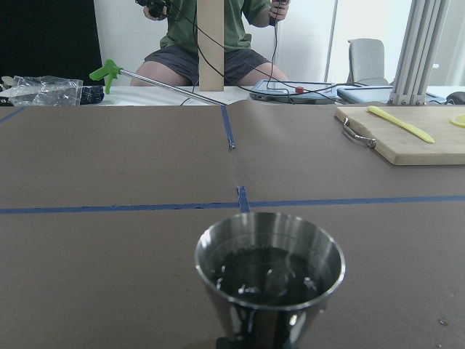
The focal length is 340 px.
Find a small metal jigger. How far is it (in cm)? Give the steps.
Position in the image: (264, 319)
Edges: (203, 280), (341, 280)
Span in the image = 341 - 203 = 138 px
Actual span ≈ 5.3 cm
Distance from the camera = focal length * actual span / span in the image = 340 * 5.3 / 138 = 13.1 cm
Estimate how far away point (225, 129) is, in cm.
58.0
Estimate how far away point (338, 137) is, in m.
0.554
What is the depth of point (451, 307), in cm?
24.1
